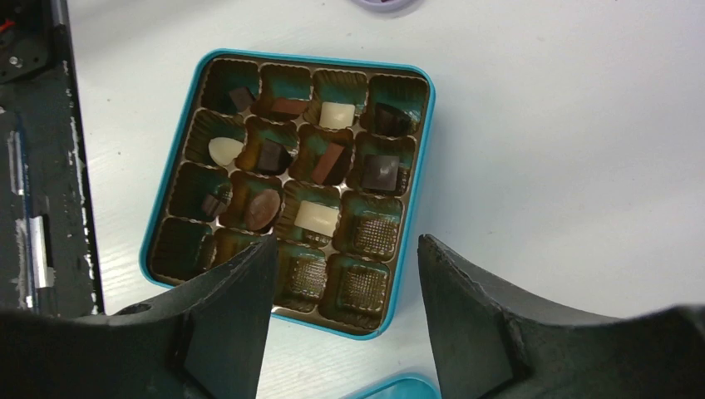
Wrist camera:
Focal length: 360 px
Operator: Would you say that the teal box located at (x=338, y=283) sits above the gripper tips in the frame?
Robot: no
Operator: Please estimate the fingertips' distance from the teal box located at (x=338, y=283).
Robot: 5.0in
